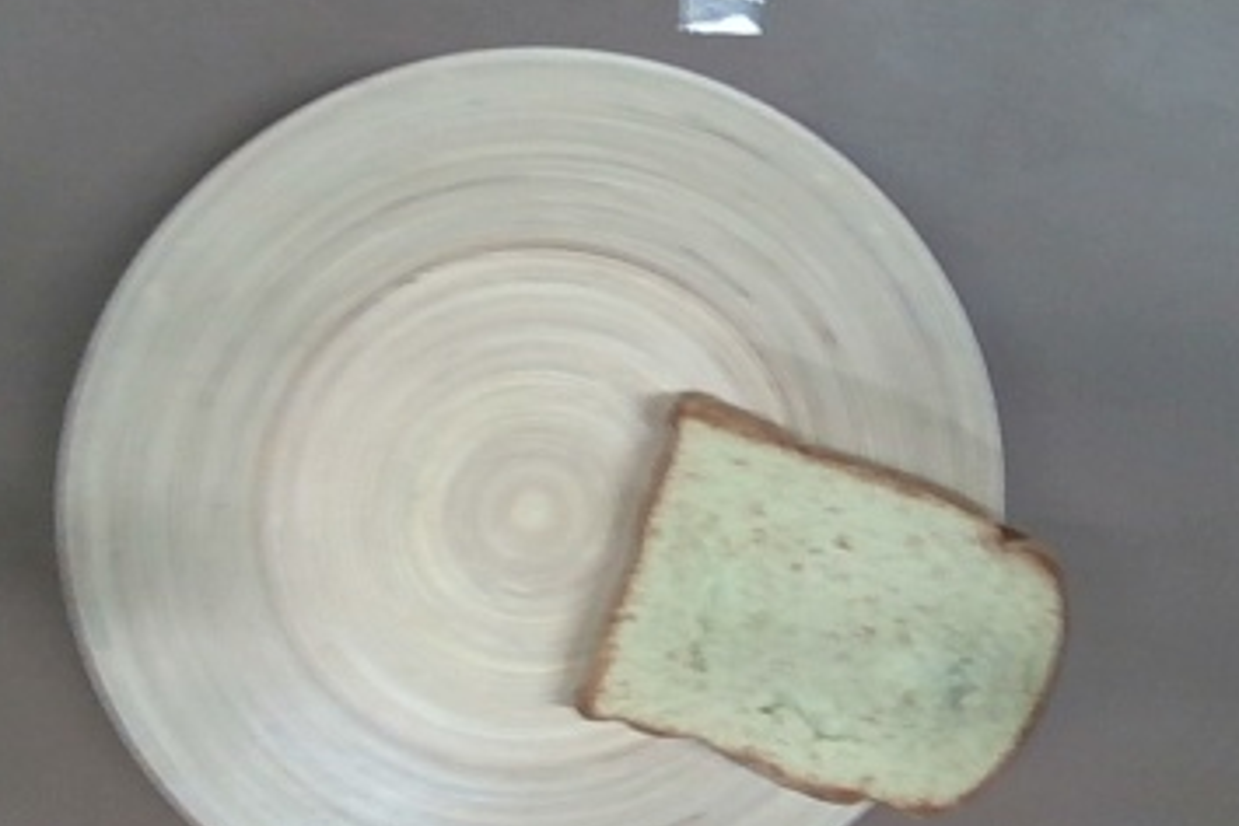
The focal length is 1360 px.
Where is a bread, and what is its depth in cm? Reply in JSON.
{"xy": [827, 617], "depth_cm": 44.4}
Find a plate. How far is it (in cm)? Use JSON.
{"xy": [383, 372], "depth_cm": 44.2}
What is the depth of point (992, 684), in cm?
43.8
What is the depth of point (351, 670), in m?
0.472
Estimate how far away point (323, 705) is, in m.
0.471
